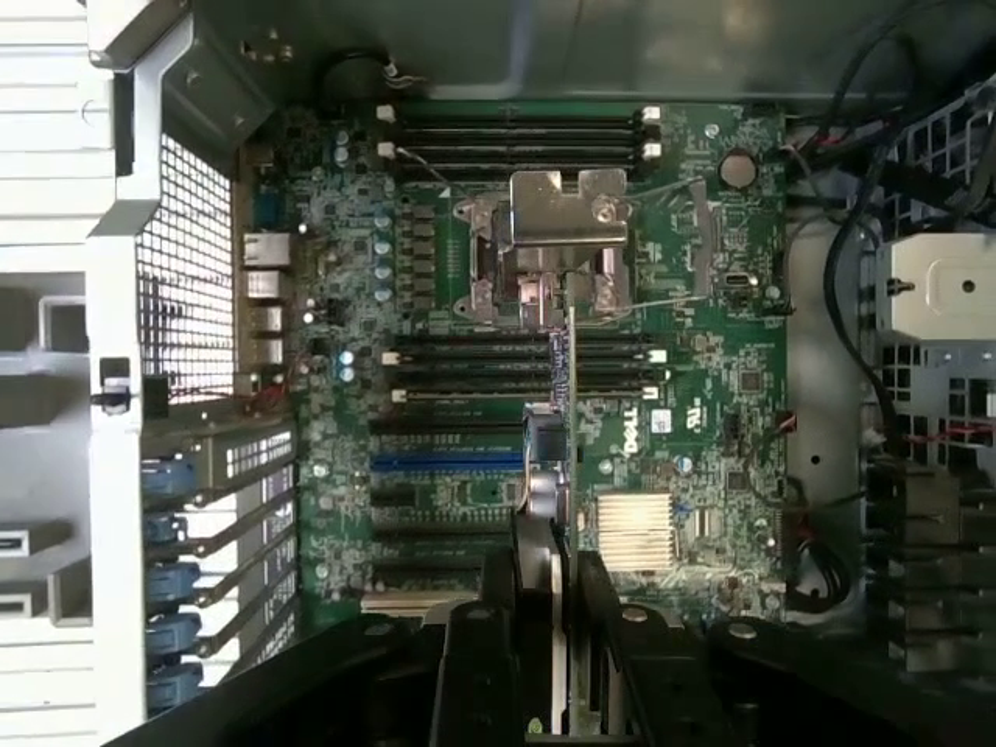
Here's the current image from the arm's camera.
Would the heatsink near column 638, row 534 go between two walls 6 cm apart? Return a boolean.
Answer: True
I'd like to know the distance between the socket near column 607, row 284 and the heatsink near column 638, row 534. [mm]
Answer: Approx. 144 mm
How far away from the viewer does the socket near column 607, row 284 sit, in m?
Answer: Approx. 0.345 m
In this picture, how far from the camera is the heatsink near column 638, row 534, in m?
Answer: Approx. 0.349 m
